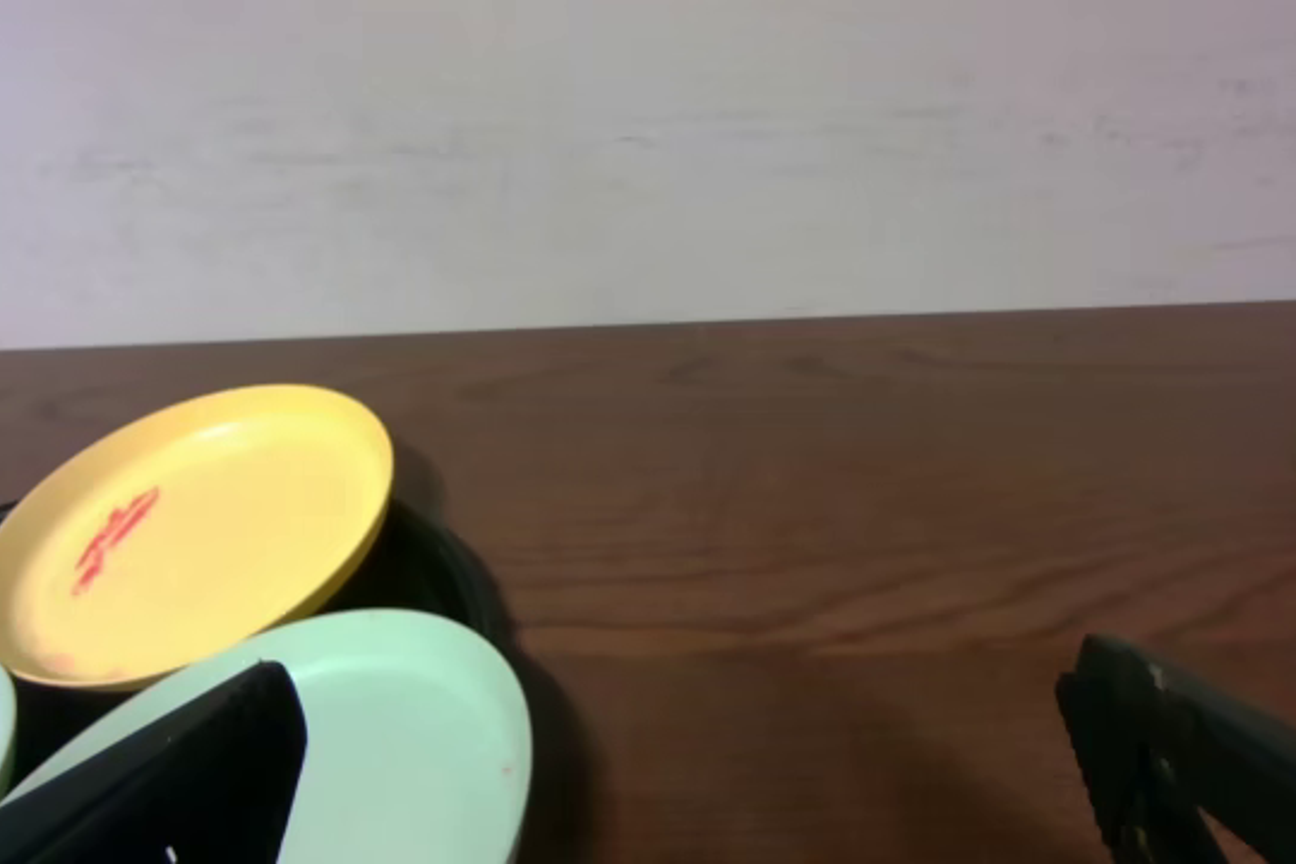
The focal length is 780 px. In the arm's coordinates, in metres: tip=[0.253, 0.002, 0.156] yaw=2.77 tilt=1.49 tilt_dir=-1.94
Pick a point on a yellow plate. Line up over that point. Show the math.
Yellow plate: pixel (176, 529)
Going straight down, the gripper lands: below the image
Offset right in the image: about -0.245 m
Offset up in the image: about 0.238 m
Image right, in the arm's axes = (cos(yaw), sin(yaw)) = (cos(2.77), sin(2.77)) = (-0.932, 0.363)
Image up, in the arm's axes = (-sin(yaw), cos(yaw)) = (-0.363, -0.932)
Move = offset right * image right + offset up * image up = -0.245 * (-0.932, 0.363) + 0.238 * (-0.363, -0.932) = (0.142, -0.311) m
Goal = tip + move = (0.253, 0.002) + (0.142, -0.311) = (0.395, -0.309) m
Distance to move = sqrt(0.142^2 + (-0.311)^2) = 0.342 m
Lined up before moving (within 0.02 m)? 0.342 >= 0.02, so no
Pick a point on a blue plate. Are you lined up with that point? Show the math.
Blue plate: pixel (382, 735)
Going straight down, the gripper lands: below the image
Offset right in the image: about -0.110 m
Offset up in the image: about 0.127 m
Image right, in the arm's axes = (cos(yaw), sin(yaw)) = (cos(2.77), sin(2.77)) = (-0.932, 0.363)
Image up, in the arm's axes = (-sin(yaw), cos(yaw)) = (-0.363, -0.932)
Move = offset right * image right + offset up * image up = -0.110 * (-0.932, 0.363) + 0.127 * (-0.363, -0.932) = (0.056, -0.158) m
Goal = tip + move = (0.253, 0.002) + (0.056, -0.158) = (0.309, -0.156) m
Distance to move = sqrt(0.056^2 + (-0.158)^2) = 0.168 m
Lined up (within 0.02 m)? 0.168 >= 0.02, so no
